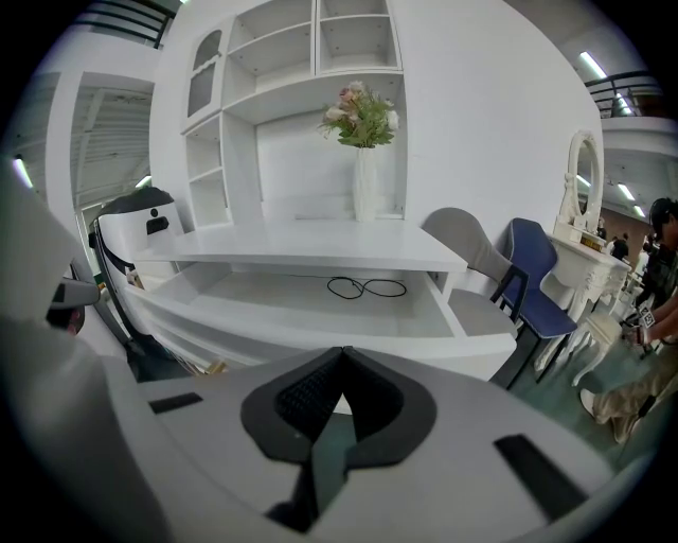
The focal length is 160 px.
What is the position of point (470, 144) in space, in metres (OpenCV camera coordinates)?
(0.614, -0.596, 0.518)

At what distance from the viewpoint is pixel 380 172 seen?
2.159 ft

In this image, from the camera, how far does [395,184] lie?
611 mm

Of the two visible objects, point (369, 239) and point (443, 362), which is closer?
point (443, 362)

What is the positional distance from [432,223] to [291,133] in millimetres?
810

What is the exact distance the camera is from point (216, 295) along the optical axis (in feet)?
1.154

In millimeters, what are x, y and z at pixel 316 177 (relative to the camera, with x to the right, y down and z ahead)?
(-121, -450, 710)

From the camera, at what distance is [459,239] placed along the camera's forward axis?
66.2 cm

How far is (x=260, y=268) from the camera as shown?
0.454m

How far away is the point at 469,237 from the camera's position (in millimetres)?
643

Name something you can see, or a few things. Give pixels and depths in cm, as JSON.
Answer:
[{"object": "vase", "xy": [362, 184], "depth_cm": 40.5}]

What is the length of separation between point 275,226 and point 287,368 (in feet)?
1.513

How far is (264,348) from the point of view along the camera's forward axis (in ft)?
0.405

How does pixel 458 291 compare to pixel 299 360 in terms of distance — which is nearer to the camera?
pixel 299 360

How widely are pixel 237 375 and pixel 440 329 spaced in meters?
0.204

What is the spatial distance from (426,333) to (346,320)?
0.438ft

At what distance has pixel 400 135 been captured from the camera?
449mm

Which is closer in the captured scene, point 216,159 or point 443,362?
point 443,362
